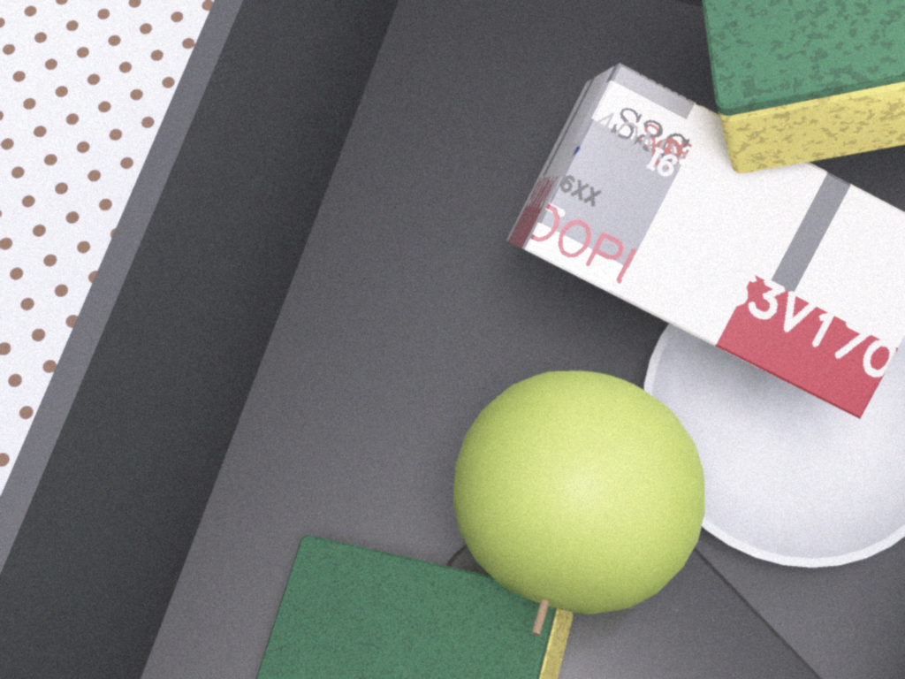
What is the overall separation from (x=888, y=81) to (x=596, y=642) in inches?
8.56

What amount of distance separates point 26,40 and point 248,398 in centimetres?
18.8

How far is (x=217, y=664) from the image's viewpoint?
47.1cm

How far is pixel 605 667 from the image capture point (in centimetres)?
46.1

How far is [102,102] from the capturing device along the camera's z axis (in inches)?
21.49

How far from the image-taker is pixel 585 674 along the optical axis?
46.1cm

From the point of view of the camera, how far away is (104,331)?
336 mm

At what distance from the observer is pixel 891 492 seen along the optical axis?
476mm

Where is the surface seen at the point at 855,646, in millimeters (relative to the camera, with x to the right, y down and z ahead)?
(144, 110, 471)

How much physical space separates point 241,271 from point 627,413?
143 mm

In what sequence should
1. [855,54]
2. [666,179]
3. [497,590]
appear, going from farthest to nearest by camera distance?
[497,590]
[666,179]
[855,54]

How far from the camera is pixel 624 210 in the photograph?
403 millimetres

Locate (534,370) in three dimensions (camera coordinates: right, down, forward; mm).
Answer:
(31, 12, 505)

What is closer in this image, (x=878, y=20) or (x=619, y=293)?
(x=878, y=20)

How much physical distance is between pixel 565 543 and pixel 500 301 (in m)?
0.159

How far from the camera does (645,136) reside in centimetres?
40.1

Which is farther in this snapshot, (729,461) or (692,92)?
(692,92)
